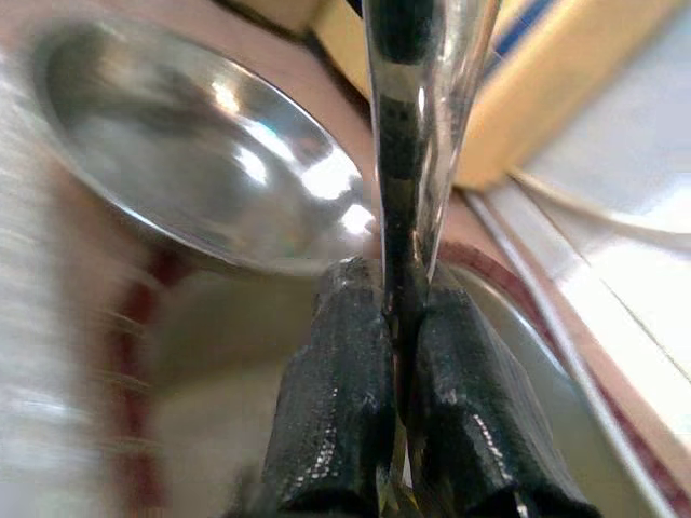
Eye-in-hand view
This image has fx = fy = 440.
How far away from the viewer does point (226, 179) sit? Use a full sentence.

The range from the camera to point (226, 179) is 224 mm.

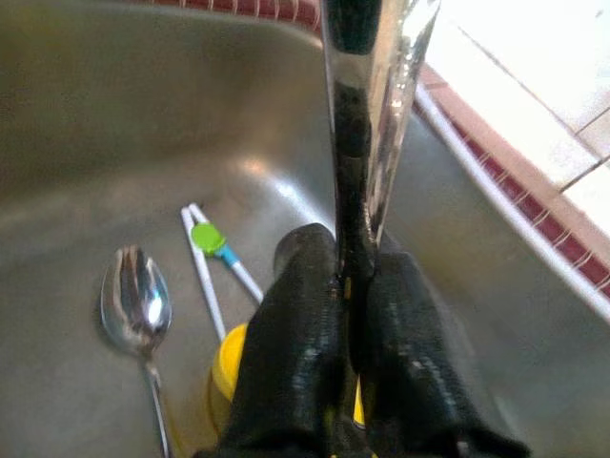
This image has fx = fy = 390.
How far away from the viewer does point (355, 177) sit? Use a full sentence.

The range from the camera to point (355, 177) is 65 mm.

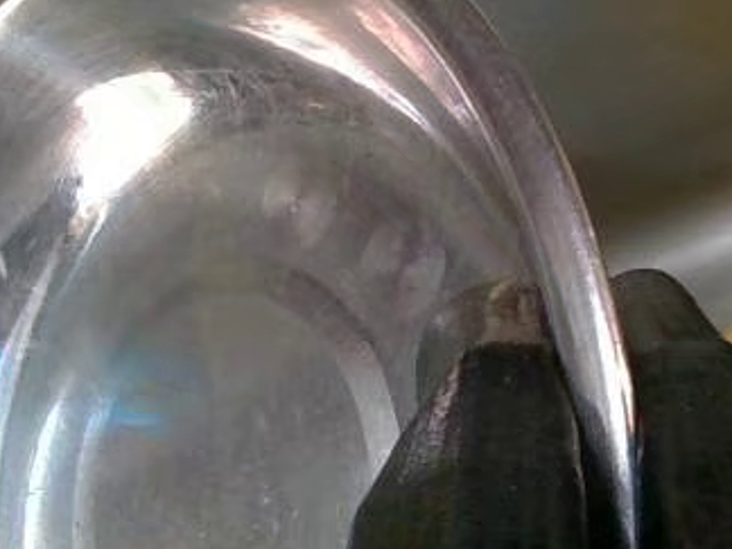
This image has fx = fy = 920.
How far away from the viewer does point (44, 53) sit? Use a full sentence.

The range from the camera to point (44, 53) is 160 mm.

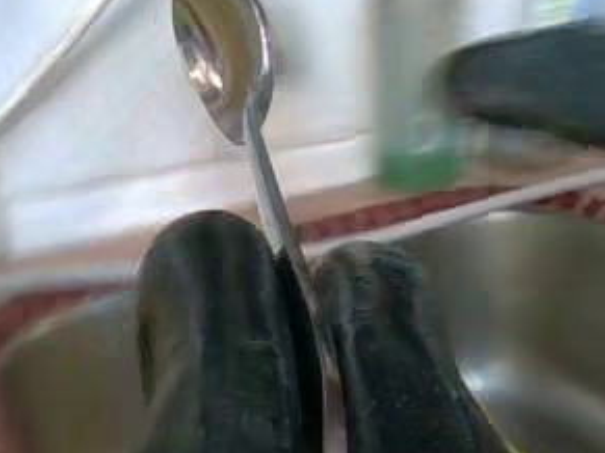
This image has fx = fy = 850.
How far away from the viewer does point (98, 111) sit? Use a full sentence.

The range from the camera to point (98, 111) is 551 mm.

